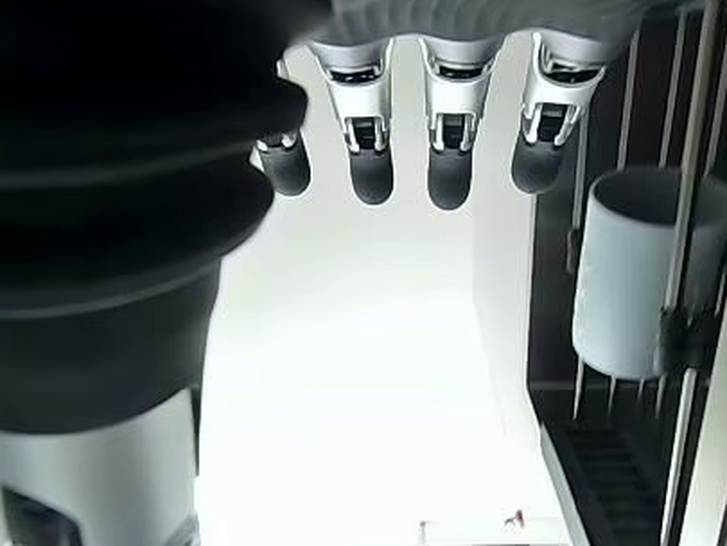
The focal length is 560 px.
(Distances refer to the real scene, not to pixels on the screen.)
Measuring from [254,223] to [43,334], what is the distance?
0.071 ft

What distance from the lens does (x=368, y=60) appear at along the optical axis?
11.6 cm

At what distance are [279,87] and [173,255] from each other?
0.021 m

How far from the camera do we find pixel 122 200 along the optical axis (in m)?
0.049

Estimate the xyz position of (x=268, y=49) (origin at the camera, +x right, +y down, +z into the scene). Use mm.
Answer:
(-9, -22, 57)

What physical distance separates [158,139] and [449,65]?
3.78 inches

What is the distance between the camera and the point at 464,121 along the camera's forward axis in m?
0.165

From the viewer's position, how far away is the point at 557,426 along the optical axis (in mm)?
459

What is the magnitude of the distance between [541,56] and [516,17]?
4.0 cm

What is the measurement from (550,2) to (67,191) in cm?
7.3

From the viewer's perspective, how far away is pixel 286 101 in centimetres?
6.1

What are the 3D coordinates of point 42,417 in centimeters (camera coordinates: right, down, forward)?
(-3.0, 1.4, 5.5)

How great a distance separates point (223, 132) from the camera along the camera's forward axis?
53 mm

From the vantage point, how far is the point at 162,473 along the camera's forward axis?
0.208ft

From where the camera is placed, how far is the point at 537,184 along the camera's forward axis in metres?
0.178

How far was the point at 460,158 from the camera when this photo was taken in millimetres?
179

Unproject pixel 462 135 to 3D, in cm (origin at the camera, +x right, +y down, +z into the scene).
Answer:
(3.0, -4.2, 17.1)
